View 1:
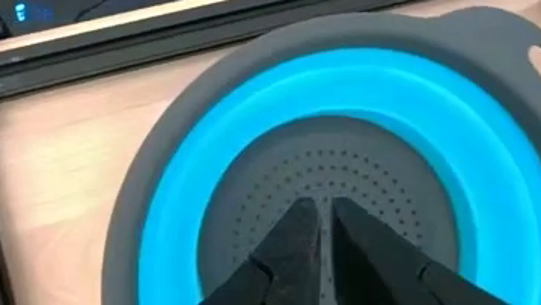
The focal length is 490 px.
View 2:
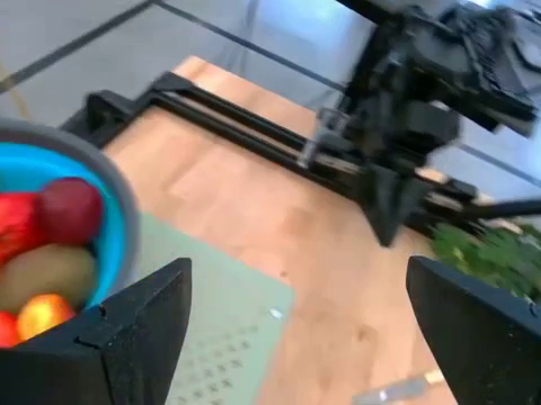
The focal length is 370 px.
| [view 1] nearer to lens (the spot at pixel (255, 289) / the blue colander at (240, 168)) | spot at pixel (255, 289) |
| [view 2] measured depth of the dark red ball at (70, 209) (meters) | 0.240 |
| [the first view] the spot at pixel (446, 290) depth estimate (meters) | 0.065 |
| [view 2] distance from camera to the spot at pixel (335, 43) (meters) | 2.747 |
